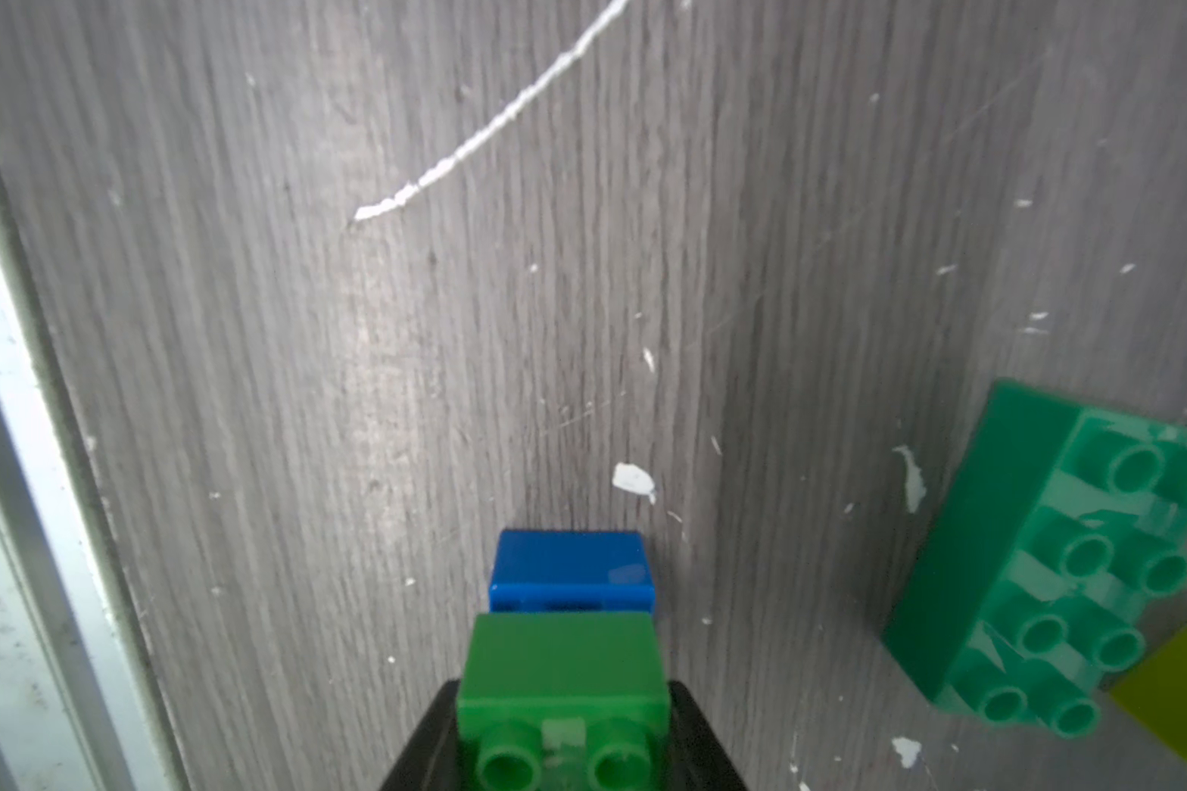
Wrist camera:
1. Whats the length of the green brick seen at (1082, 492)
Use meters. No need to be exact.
about 0.06 meters
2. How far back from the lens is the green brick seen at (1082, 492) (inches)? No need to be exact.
about 4 inches
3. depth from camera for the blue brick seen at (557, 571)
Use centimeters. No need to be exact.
about 10 centimeters
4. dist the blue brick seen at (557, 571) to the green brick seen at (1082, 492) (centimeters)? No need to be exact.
about 10 centimeters
